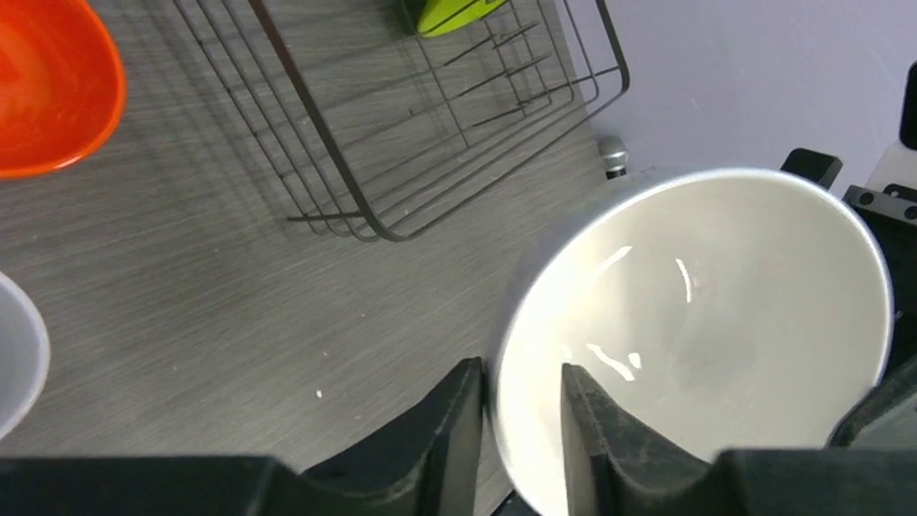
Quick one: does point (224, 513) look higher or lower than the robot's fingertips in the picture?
Lower
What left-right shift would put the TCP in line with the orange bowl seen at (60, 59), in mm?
Left by 229 millimeters
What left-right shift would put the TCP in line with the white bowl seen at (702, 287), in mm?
Right by 61 millimeters
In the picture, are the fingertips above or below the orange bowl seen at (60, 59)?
Below
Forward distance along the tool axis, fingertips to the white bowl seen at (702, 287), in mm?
36 millimeters
